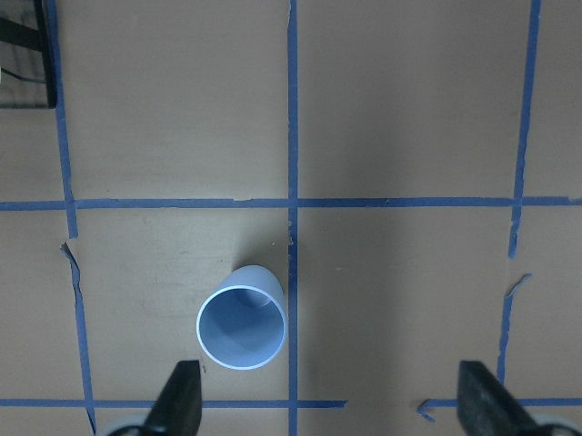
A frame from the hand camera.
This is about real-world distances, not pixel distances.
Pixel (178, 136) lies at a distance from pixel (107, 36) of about 11.9 cm.
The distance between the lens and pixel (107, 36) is 42.3 cm.
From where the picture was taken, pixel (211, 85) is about 43.1 cm away.
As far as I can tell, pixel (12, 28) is 36.7 cm from the camera.
